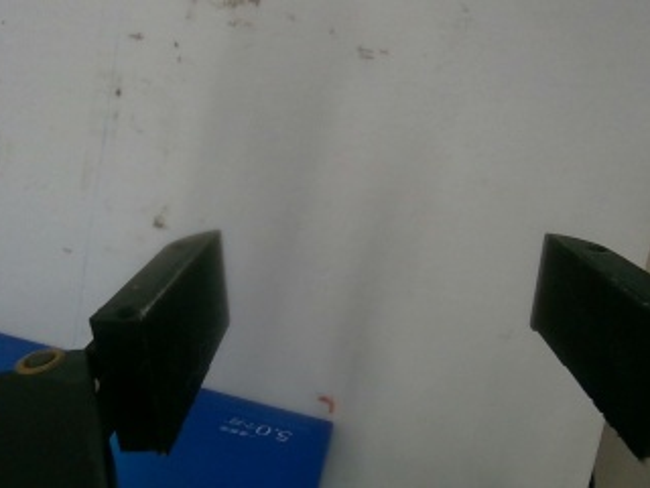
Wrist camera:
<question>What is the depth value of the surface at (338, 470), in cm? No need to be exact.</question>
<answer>About 24 centimeters</answer>
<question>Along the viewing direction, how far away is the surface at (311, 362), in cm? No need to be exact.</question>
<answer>About 24 centimeters</answer>
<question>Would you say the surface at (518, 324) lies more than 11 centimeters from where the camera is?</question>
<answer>Yes</answer>
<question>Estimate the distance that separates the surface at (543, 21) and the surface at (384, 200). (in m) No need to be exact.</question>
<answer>About 0.12 meters</answer>
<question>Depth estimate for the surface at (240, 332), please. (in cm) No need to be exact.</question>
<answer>About 24 centimeters</answer>
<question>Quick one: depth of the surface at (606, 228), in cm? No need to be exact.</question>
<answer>About 22 centimeters</answer>
